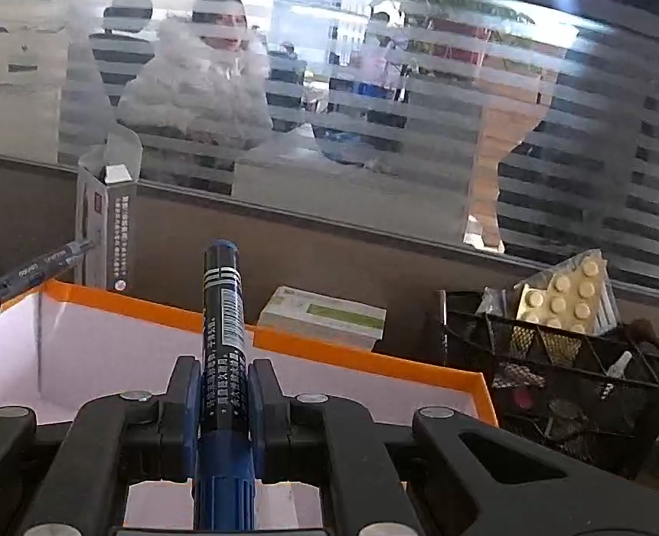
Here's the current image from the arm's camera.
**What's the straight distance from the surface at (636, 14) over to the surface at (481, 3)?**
Approximately 5.1 inches.

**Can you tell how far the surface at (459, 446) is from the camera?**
Its depth is about 3.2 inches.

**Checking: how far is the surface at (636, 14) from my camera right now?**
That's 14.7 inches.

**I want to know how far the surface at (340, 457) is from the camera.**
Roughly 3.1 inches.

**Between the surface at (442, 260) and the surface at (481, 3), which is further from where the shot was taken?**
It's the surface at (442, 260).

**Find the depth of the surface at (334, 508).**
Close to 2.6 inches.

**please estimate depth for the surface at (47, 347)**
The surface at (47, 347) sits about 13.9 inches away.

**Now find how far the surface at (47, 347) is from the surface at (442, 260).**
roughly 12.0 inches

